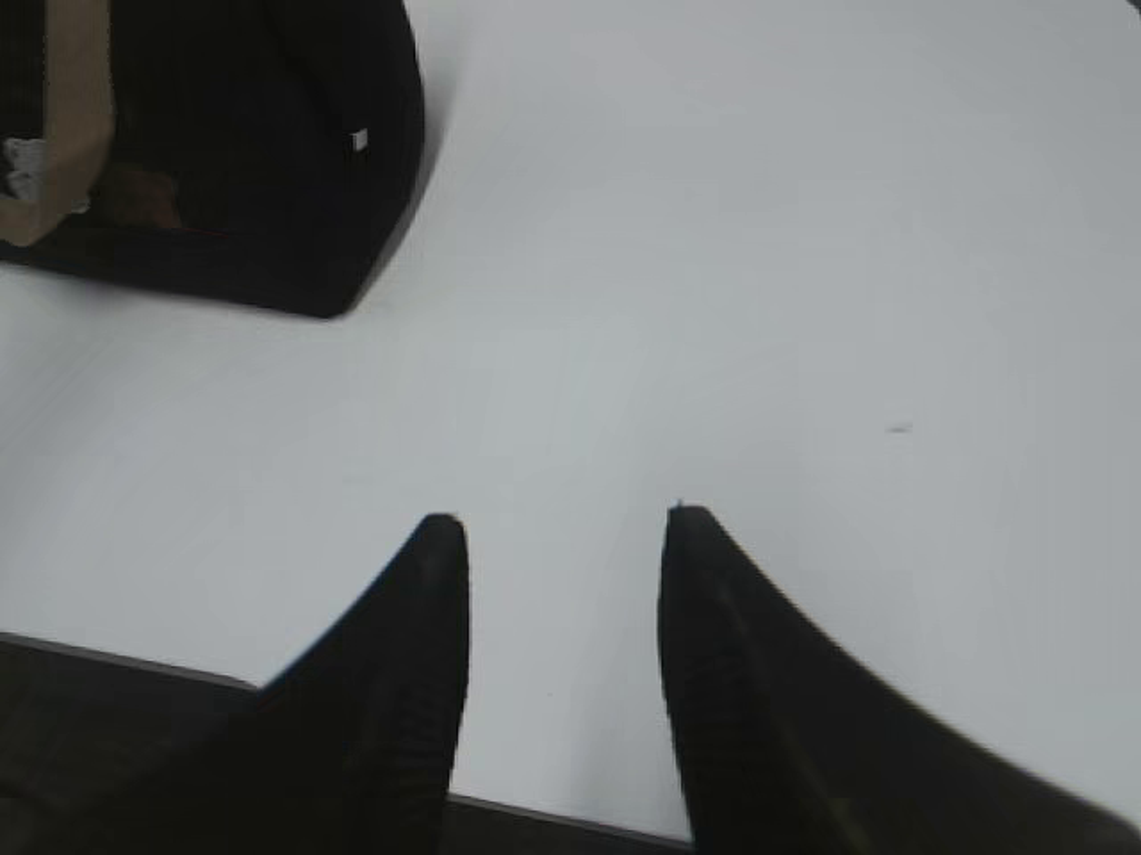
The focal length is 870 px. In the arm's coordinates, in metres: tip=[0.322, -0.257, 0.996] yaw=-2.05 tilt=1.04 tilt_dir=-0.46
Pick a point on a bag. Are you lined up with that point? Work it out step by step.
Bag: at (270, 159)
Where the gripper would land, going straight down: (576, 830)
Gap right in the image ≈ -0.123 m
Gap up in the image ≈ 0.245 m
Image right, in the arm's axes = (cos(yaw), sin(yaw)) = (cos(-2.05), sin(-2.05)) = (-0.461, -0.887)
Image up, in the arm's axes = (-sin(yaw), cos(yaw)) = (0.887, -0.461)
Move = gap right · image right + gap up · image up = -0.123 · (-0.461, -0.887) + 0.245 · (0.887, -0.461) = (0.274, -0.004) m
Goal = tip + move = (0.322, -0.257) + (0.274, -0.004) = (0.596, -0.261) m
Length of the move = √(0.274² + (-0.004)²) = 0.274 m
Lined up (within 0.02 m)? 0.274 ≥ 0.02, so no
